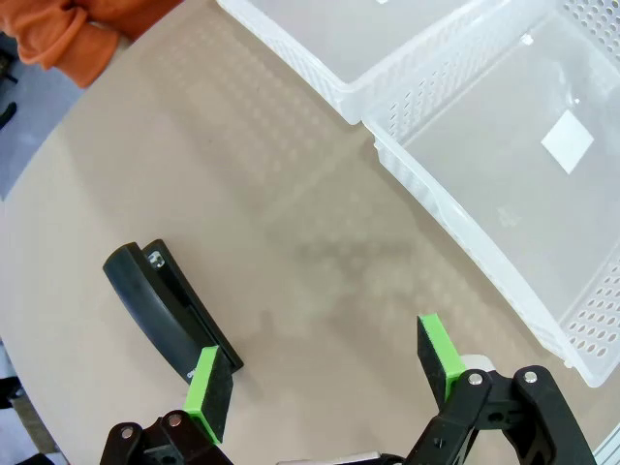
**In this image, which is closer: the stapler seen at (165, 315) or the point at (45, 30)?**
The stapler seen at (165, 315)

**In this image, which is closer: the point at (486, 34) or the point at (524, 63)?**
The point at (486, 34)

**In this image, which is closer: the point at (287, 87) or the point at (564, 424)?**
The point at (564, 424)

